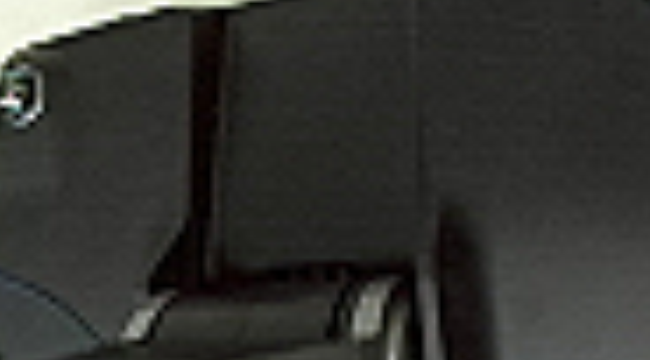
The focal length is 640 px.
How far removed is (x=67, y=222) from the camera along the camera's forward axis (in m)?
0.544

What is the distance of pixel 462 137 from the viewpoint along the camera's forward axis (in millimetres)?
409

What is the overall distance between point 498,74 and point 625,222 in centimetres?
12.1

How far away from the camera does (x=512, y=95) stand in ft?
1.322

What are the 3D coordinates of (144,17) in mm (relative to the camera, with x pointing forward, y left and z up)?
(549, 153, 139)

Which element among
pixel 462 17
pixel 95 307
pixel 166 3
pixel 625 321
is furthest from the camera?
pixel 166 3

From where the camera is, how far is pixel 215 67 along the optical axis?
21.33 inches

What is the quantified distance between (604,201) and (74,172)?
416 millimetres

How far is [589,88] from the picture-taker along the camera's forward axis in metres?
0.387

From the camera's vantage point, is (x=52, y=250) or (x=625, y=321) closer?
(x=625, y=321)

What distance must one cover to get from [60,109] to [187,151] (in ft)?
0.467

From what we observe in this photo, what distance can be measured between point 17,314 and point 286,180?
0.841 feet

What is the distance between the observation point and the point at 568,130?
389mm

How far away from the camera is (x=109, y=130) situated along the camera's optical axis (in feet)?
1.777

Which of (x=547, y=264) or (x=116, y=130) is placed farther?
(x=116, y=130)

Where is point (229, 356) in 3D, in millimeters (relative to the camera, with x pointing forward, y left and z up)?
(302, 44, -82)

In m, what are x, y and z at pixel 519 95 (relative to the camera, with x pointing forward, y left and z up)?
(0.401, -0.125, 0.055)

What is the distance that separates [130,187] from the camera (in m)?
0.522

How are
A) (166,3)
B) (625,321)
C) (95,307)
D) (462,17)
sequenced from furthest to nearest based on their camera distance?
(166,3) > (95,307) > (462,17) > (625,321)

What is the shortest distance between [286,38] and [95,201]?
0.206 m

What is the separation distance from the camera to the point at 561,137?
0.390 m

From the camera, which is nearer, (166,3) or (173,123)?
(173,123)
